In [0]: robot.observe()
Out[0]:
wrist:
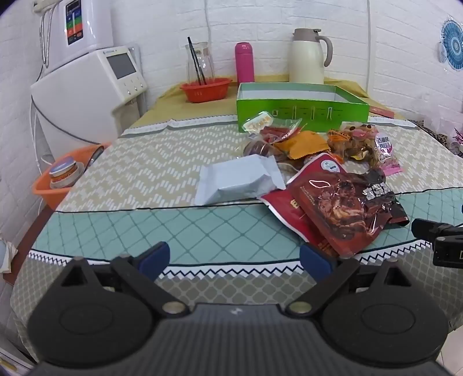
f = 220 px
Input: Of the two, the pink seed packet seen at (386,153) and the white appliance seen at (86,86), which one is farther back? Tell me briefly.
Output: That's the white appliance.
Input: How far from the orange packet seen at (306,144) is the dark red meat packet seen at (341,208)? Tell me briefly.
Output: I'd say 113 mm.
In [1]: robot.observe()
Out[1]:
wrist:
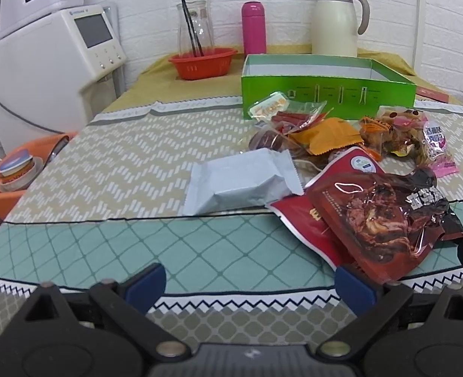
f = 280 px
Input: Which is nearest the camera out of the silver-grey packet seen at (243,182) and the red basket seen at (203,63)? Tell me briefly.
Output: The closer one is the silver-grey packet.
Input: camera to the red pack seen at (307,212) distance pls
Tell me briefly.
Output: Depth: 209 mm.
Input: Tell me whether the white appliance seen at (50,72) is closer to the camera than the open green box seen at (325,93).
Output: No
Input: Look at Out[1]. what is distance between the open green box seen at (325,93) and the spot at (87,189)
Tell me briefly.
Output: Roughly 346 mm in a straight line.
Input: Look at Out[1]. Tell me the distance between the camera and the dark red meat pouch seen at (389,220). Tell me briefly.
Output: Estimated at 187 mm.
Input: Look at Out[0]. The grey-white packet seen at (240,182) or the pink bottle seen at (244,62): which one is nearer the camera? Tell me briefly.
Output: Looks like the grey-white packet.
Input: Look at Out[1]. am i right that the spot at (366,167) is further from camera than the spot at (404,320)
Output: Yes
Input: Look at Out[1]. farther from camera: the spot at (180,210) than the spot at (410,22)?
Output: No
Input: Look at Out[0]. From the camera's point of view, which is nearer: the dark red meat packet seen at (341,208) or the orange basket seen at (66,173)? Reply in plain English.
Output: The dark red meat packet, by the look of it.
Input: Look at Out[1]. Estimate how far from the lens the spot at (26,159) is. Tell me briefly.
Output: 573 mm.
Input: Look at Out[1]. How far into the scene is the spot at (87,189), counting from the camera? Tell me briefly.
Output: It's 305 mm away.
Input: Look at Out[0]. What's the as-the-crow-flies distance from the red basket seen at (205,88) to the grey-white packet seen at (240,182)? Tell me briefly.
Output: Around 500 mm, point to point.
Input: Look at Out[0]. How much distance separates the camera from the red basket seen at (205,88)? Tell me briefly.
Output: Looks like 615 mm.
